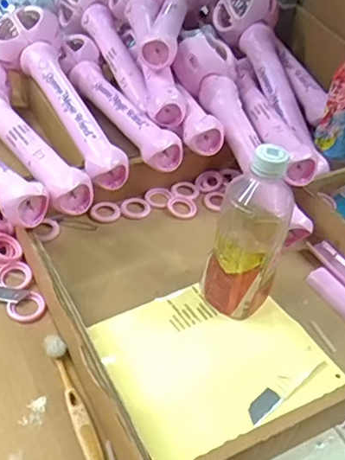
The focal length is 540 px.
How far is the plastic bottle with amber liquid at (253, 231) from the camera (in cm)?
52.9
